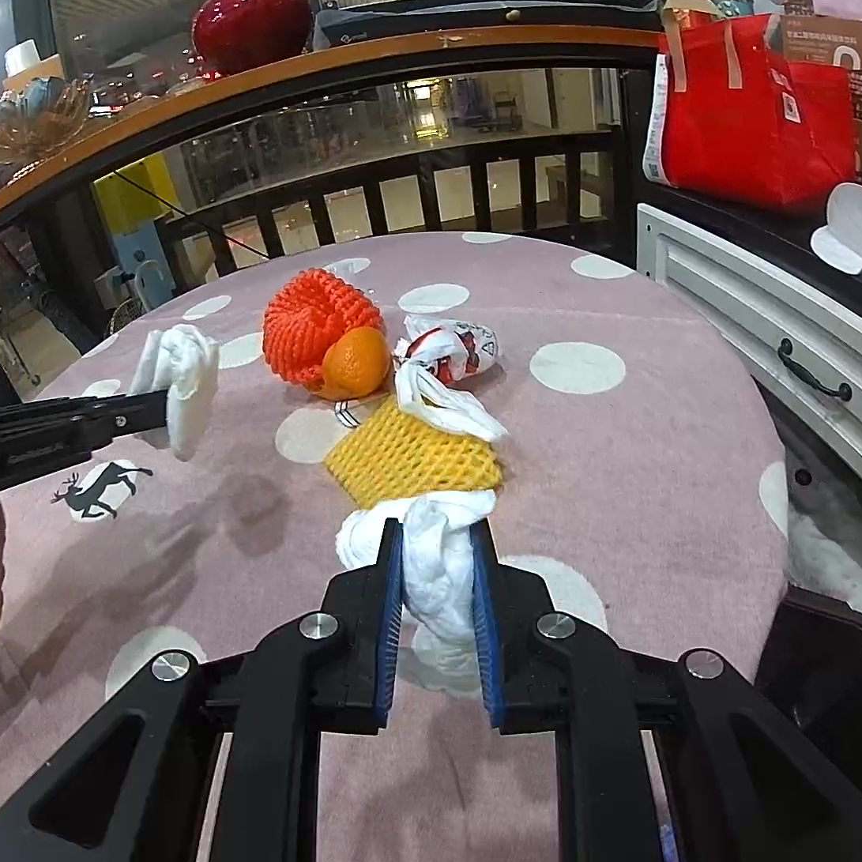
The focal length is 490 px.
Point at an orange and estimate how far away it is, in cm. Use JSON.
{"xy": [355, 365], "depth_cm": 30.1}
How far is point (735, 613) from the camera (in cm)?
17.3
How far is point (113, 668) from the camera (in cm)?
18.9
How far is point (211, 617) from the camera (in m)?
0.216
